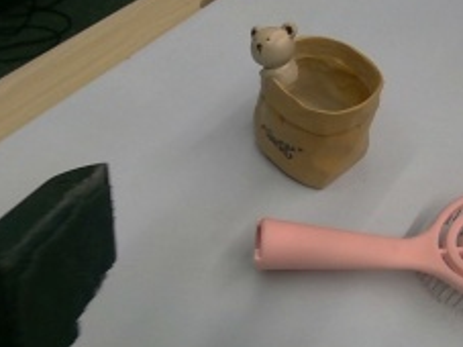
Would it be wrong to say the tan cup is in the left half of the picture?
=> Yes.
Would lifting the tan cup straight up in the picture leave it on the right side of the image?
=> Yes.
